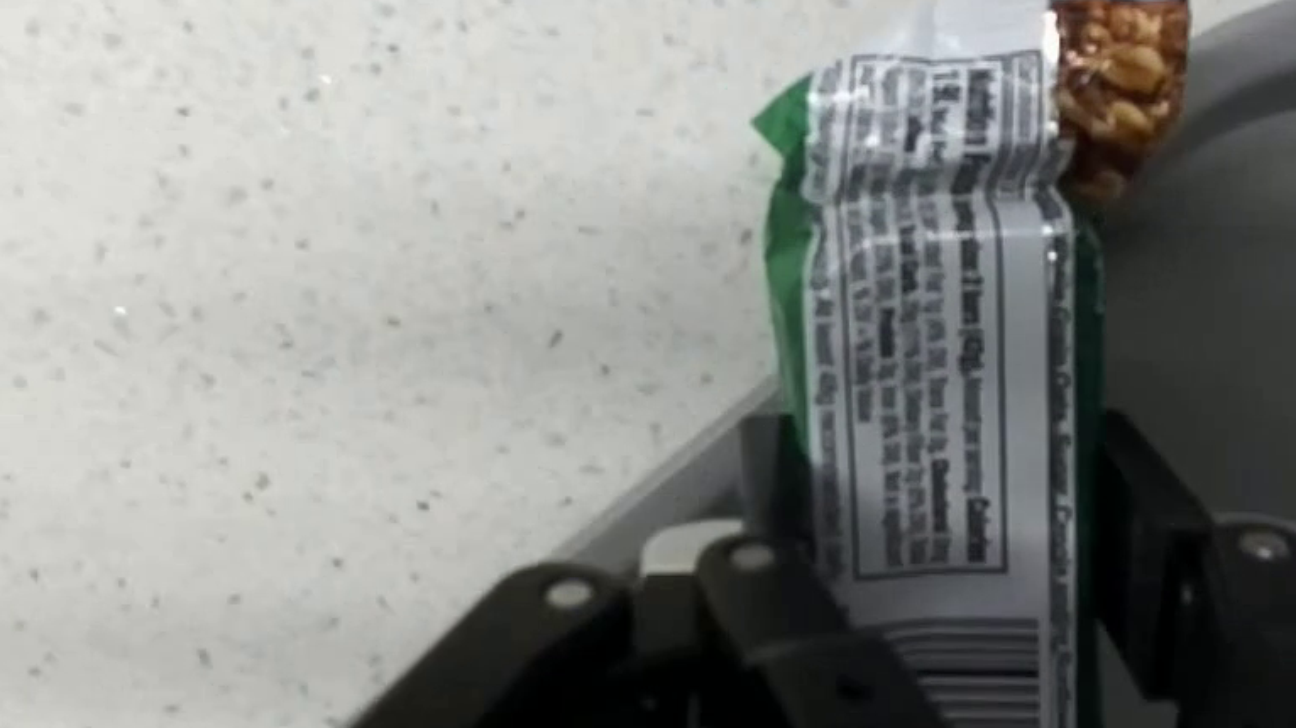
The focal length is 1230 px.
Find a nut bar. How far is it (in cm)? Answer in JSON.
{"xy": [1125, 33], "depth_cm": 15.1}
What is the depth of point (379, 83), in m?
0.216
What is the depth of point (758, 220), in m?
0.223
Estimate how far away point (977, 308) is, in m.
0.147
